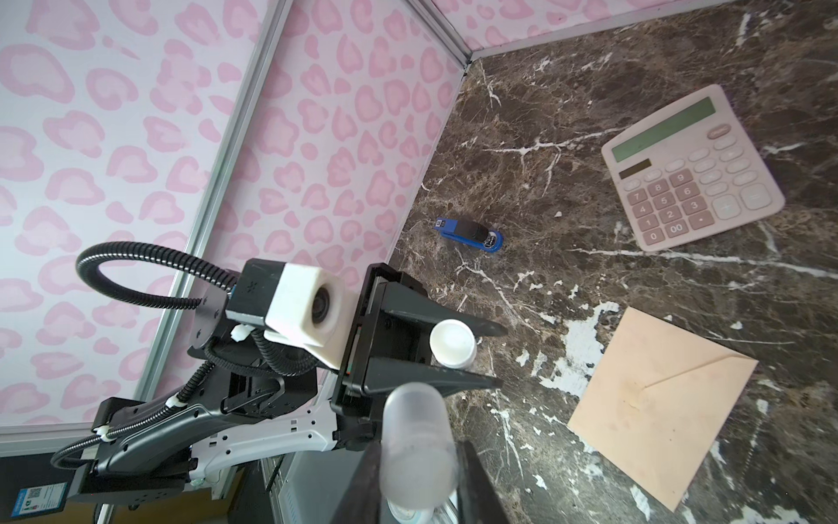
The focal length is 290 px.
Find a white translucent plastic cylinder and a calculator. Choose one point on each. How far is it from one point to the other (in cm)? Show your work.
White translucent plastic cylinder: at (417, 479), depth ≈ 8.2 cm
Calculator: at (694, 180), depth ≈ 32.9 cm
Difference in the image plane ≈ 34.3 cm
Depth difference = 32.9 − 8.2 = 24.7 cm
Total distance = √(difference in the image plane² + depth difference²) = √(34.3² + 24.7²) = 42.3 cm
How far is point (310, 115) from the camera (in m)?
0.62
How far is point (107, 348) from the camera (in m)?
0.56
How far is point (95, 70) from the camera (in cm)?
44.8
